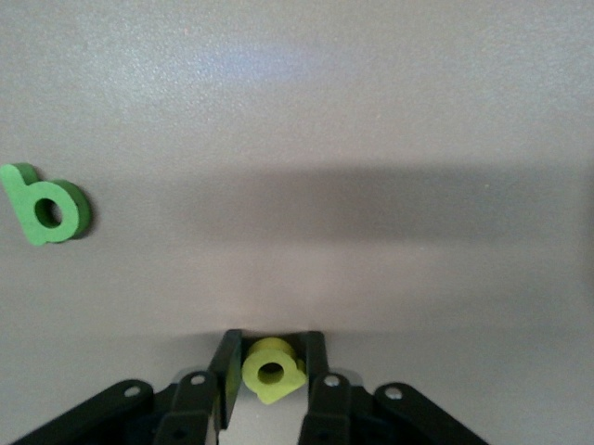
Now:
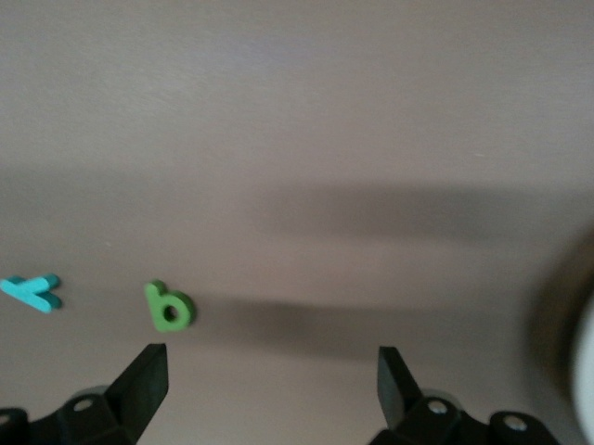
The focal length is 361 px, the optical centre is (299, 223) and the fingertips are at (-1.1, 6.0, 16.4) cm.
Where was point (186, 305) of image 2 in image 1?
[72, 197]
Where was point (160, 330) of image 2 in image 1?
[34, 243]
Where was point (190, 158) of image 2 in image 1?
out of view
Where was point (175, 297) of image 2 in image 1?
[54, 184]
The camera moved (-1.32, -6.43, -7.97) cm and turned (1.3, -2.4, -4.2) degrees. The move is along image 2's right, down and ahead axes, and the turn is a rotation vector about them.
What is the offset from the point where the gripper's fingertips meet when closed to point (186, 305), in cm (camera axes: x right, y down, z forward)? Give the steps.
Same point in image 1: (72, 197)
Lens distortion: small
Corrected for the turn = (72, 197) rotated by (-1.3, 2.4, 4.2) degrees = (95, 190)
Shift in y = 190 − 305 = -115 px
Pixels from centre = 190 − 223 = -33 px
Depth = (focal length × move down − pixels from centre × move ahead) / shift = (361 × (-6.43) − (-33) × (-7.97)) / (-115) = (-2321.23 − 263.01) / (-115) = -2584.24 / (-115) = 22.5 cm
Right of the camera = (x − centre x) × depth / focal length = (186 − 299) × 22.5 / 361 = -7.0 cm
Down from the camera = (y − centre y) × depth / focal length = (305 − 223) × 22.5 / 361 = 5.1 cm
Offset = (right, down, depth) − fingertips = (-7.0, 5.1, 22.5) − (-1.1, 6.0, 16.4) = (-5.9, -0.9, 6.1) cm
Between the fingers? no
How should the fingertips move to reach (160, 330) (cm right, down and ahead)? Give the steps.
Same point in image 1: (34, 243)
Lens distortion: small
Corrected for the turn = (34, 243) rotated by (-1.3, 2.4, 4.2) degrees = (55, 232)
Shift in x = 55 − 160 = -105 px
Pixels from centre = 55 − 299 = -244 px
Depth = (focal length × move right − pixels from centre × move ahead) / shift = (361 × (-1.32) − (-244) × (-7.97)) / (-105) = (-476.52 − 1944.68) / (-105) = -2421.2 / (-105) = 23.1 cm
Right of the camera ≈ -9.0 cm
Down from the camera ≈ 6.9 cm
Offset = (right, down, depth) − fingertips = (-9.0, 6.9, 23.1) − (-1.1, 6.0, 16.4) = (-7.9, 0.9, 6.7) cm
Between the fingers? no
